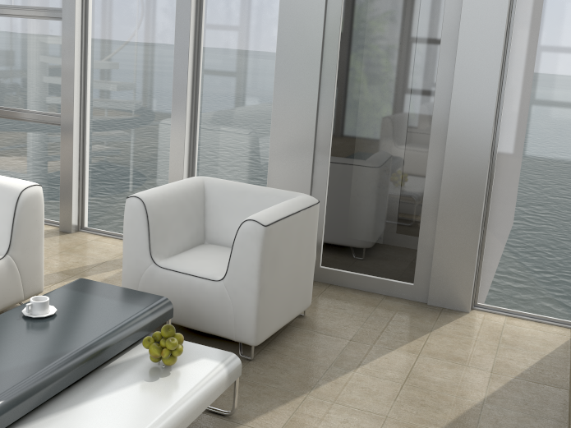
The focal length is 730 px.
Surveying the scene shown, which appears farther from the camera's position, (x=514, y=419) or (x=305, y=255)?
(x=305, y=255)

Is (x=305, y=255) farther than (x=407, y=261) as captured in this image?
No

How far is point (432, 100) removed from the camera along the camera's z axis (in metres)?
4.26

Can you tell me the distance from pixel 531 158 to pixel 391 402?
176cm

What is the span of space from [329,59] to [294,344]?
1746 millimetres

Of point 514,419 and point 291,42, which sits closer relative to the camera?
point 514,419

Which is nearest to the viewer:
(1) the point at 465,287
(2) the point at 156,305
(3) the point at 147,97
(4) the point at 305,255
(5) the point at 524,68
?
(2) the point at 156,305

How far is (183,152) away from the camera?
4.89 meters

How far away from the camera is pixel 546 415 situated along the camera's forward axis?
327cm

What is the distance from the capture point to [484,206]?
4322mm

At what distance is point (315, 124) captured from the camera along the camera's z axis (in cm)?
451

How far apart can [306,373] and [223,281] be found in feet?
1.91

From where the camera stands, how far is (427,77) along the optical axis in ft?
13.9

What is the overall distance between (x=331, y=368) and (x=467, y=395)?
629 millimetres

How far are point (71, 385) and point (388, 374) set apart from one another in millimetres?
1562

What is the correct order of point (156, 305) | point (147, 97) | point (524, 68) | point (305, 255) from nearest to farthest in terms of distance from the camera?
point (156, 305)
point (305, 255)
point (524, 68)
point (147, 97)

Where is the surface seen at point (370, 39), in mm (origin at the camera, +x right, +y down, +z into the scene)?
(504, -1043, 4312)

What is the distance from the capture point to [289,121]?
15.0 ft

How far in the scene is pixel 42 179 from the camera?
5512 mm

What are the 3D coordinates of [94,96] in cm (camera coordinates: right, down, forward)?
(-138, -85, 519)

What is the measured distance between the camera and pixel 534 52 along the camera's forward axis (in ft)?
13.4

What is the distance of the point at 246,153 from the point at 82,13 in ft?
5.13

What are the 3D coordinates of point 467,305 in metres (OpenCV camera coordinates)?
(1.08, 0.54, 4.40)
